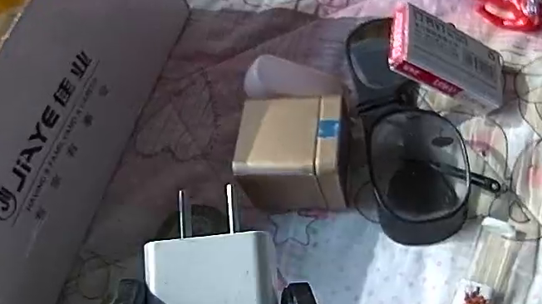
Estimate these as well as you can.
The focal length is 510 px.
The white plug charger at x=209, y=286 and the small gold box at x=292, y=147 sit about 141 mm from each other.
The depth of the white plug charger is 113 mm.
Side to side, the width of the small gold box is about 55 mm.
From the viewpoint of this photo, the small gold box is 244 mm away.
